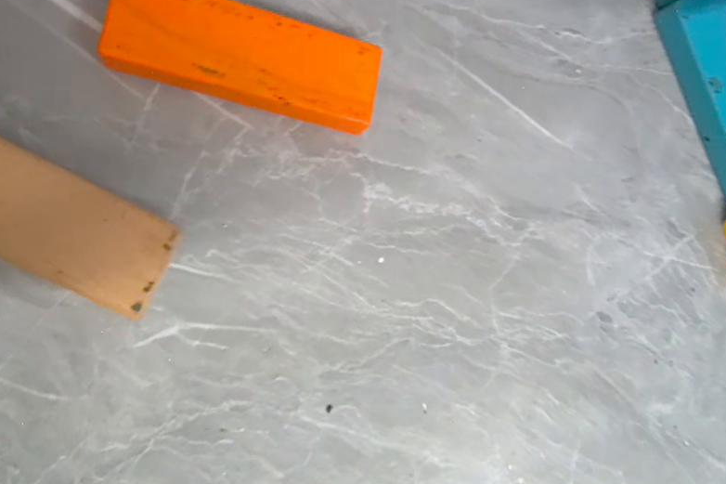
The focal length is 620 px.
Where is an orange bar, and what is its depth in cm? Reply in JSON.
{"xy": [183, 36], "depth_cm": 20.2}
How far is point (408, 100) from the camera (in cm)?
23.9
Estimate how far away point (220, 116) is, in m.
0.217
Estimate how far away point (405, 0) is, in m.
0.243
